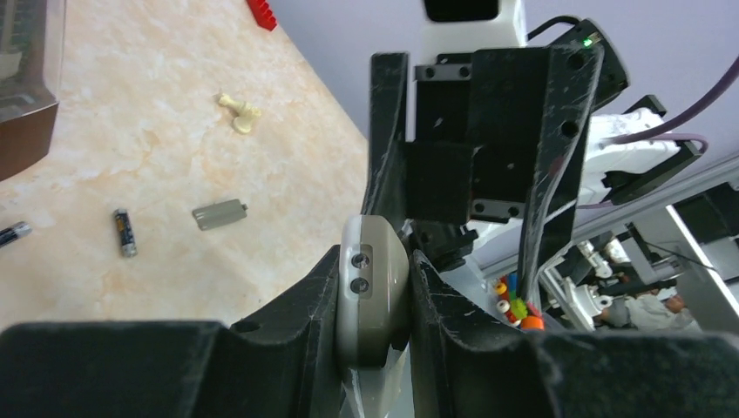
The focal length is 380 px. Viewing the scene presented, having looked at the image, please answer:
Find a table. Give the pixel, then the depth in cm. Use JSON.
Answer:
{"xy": [65, 252], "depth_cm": 28.1}

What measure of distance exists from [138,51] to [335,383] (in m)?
0.47

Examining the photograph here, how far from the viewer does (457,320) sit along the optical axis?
80 millimetres

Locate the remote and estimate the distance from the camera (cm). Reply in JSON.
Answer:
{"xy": [373, 300], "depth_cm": 10.4}

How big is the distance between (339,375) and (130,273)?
281 mm

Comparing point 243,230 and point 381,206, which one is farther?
point 243,230

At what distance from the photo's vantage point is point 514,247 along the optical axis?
867 mm

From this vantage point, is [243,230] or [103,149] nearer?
[103,149]

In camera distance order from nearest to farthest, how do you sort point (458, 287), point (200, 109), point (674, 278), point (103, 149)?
point (103, 149), point (200, 109), point (458, 287), point (674, 278)

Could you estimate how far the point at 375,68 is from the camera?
0.21 metres

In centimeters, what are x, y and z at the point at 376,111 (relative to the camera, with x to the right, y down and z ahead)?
(0.1, -5.4, 20.9)

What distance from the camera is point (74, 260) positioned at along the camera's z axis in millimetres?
283

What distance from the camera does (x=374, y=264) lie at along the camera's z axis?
0.359ft

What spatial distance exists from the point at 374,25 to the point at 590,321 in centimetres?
124.1

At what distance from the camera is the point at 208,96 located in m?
0.48

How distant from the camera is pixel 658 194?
721 millimetres

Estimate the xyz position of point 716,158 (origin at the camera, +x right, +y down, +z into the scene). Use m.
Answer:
(0.629, -0.093, 0.687)

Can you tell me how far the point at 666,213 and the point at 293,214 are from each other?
781mm

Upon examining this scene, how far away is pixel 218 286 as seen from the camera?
365mm
